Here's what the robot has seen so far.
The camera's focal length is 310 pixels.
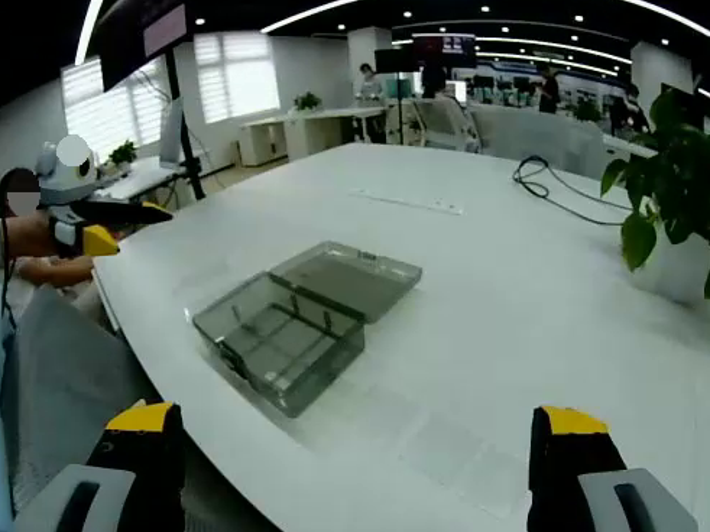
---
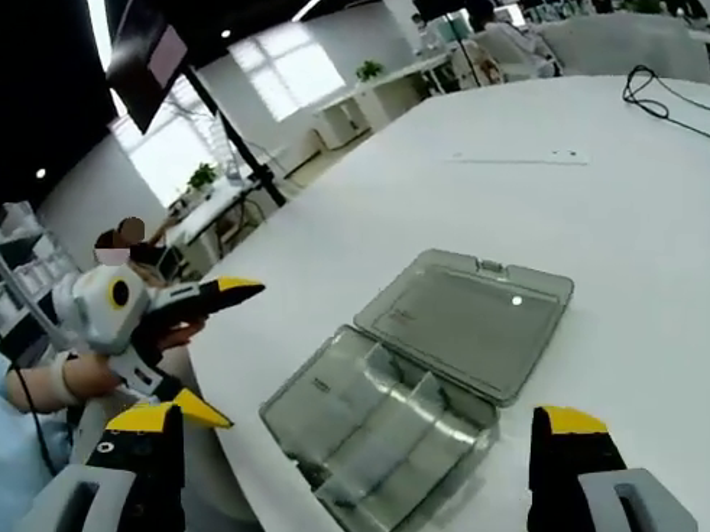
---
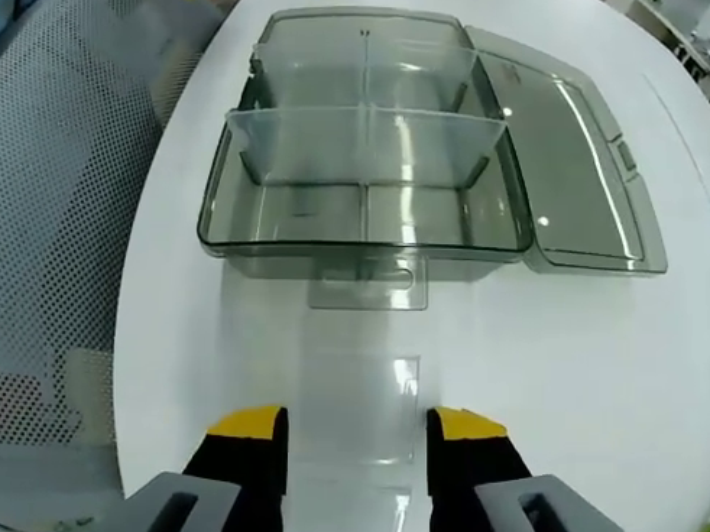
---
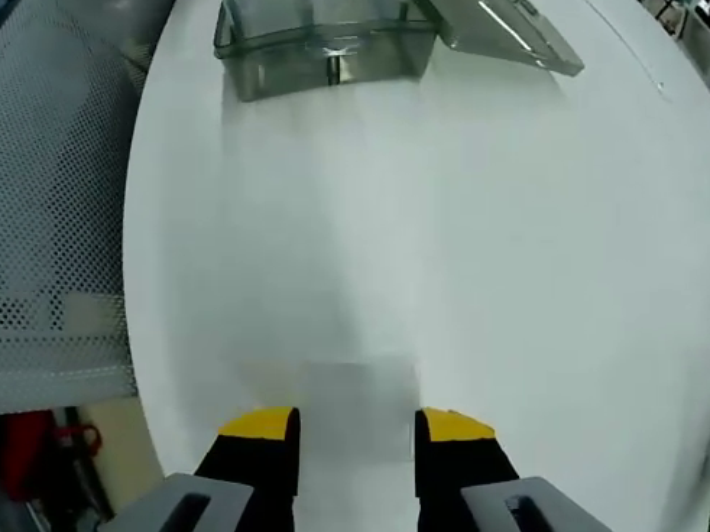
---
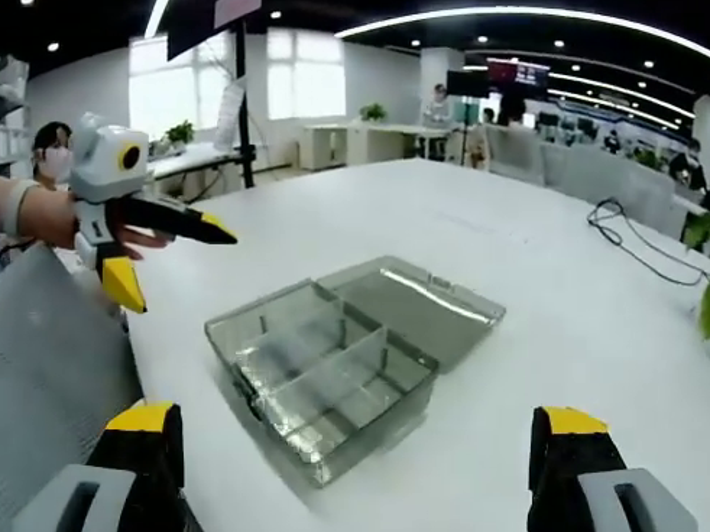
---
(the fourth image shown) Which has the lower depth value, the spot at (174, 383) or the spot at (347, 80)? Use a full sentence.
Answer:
Of the spot at (174, 383) and the spot at (347, 80), the lower depth value goes to the spot at (174, 383).
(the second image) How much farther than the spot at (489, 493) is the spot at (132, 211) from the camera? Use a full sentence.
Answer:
Depth-wise, the spot at (132, 211) exceeds the spot at (489, 493) by 3602 millimeters.
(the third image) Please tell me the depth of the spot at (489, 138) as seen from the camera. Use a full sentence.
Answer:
The distance from the camera to the spot at (489, 138) is 110 millimeters.
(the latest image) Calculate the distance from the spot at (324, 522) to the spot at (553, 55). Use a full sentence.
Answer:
The actual distance between the spot at (324, 522) and the spot at (553, 55) is close to 6256 millimeters.
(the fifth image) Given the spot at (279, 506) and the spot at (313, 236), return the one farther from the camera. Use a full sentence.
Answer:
Of the spot at (279, 506) and the spot at (313, 236), the one sitting further away is the spot at (313, 236).
